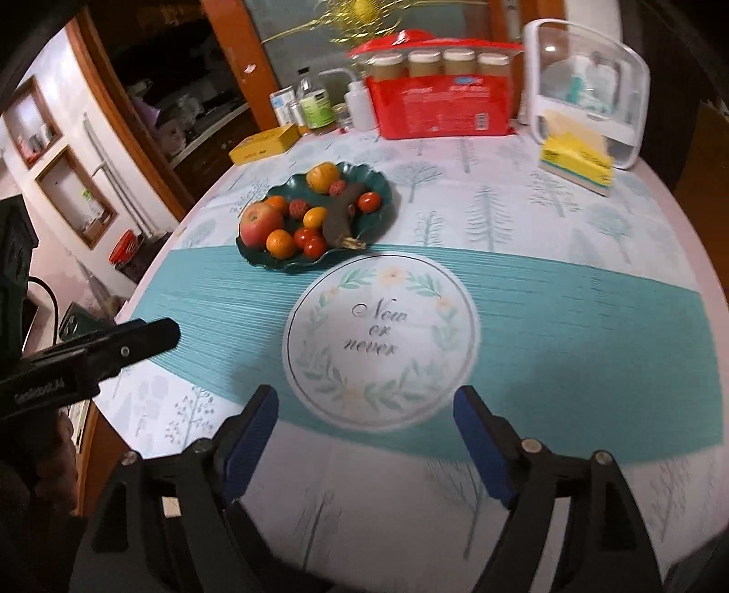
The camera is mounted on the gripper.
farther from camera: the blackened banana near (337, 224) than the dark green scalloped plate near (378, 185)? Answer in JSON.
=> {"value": false}
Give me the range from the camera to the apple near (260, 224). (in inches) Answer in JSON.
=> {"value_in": 13.5}
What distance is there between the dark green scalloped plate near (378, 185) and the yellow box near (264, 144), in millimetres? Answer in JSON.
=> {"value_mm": 423}
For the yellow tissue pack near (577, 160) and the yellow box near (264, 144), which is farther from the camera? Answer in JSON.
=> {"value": "yellow box"}
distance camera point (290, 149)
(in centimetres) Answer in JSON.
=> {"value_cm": 61.2}
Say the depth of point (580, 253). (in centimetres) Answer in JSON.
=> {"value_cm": 26.9}
